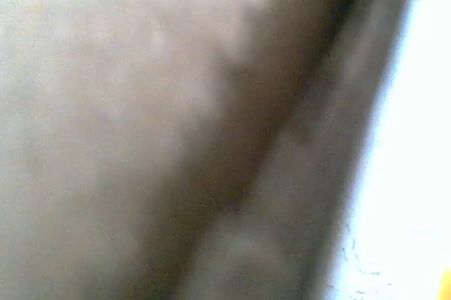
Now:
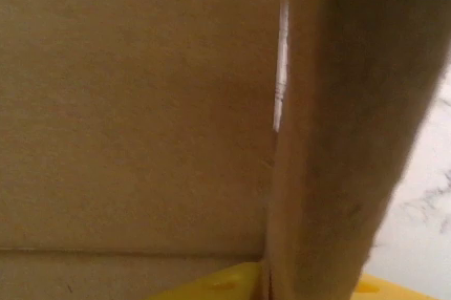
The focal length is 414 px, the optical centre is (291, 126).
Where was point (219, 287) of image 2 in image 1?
on the gripper
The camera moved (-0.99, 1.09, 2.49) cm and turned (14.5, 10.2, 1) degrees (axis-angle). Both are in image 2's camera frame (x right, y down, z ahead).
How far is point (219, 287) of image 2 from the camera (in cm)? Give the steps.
In image 1: it moves with the camera, so can't triangulate
Depth by eye ≈ 7.7 cm
